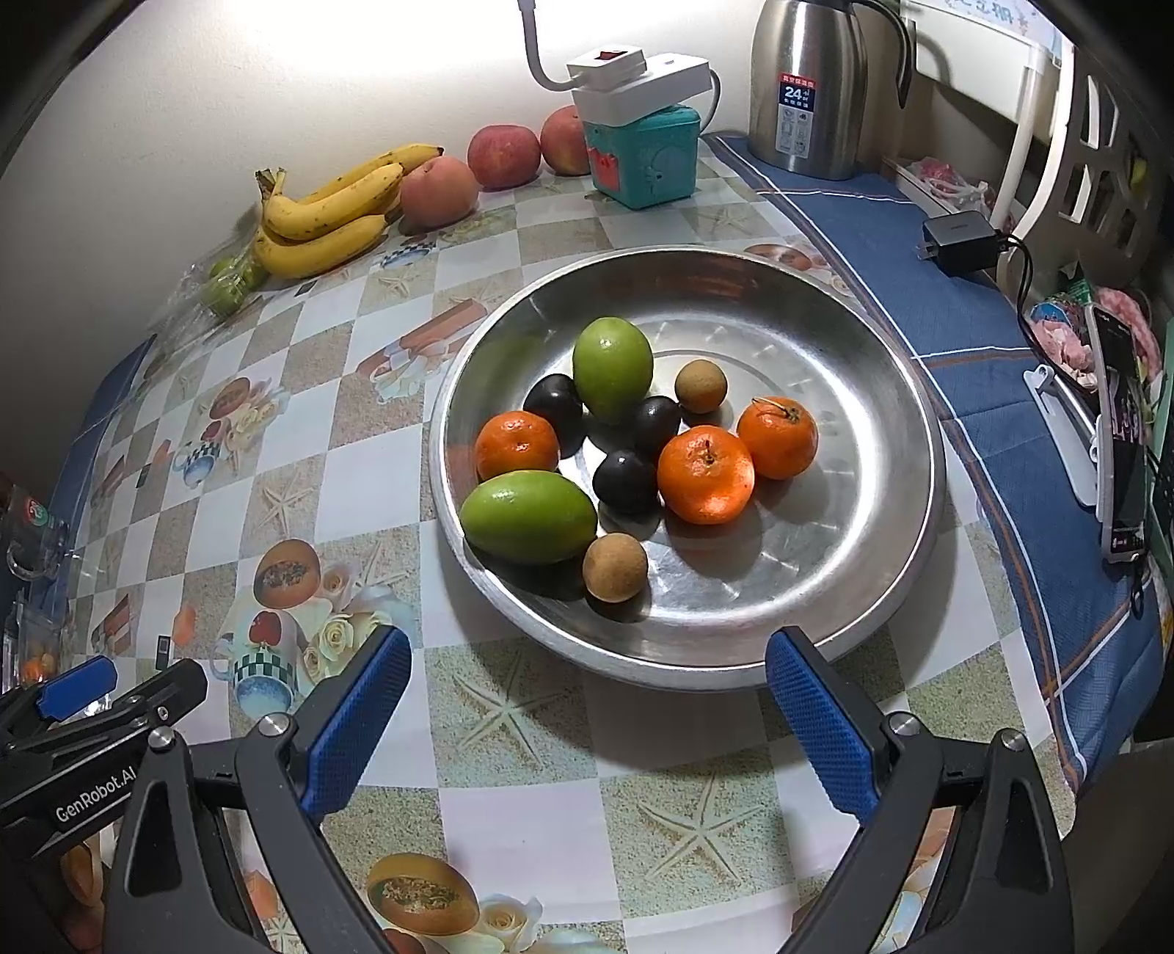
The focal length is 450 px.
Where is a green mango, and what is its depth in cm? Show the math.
Position in the image: (536, 518)
Edge pixels: (459, 517), (596, 517)
Size in pixels = 596 − 459 = 137 px
True size ≈ 5.2 cm
Depth = focal length × true size ÷ size in pixels = 450 × 5.2 ÷ 137 = 17.1 cm
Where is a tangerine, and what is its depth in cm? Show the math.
Position in the image: (703, 468)
Edge pixels: (705, 425), (705, 524)
Size in pixels = 524 − 425 = 99 px
True size ≈ 3.9 cm
Depth = focal length × true size ÷ size in pixels = 450 × 3.9 ÷ 99 = 17.7 cm
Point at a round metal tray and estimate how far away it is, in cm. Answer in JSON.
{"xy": [825, 551], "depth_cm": 17.7}
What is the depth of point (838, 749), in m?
0.07
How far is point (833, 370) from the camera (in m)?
0.21
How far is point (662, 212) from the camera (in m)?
0.31
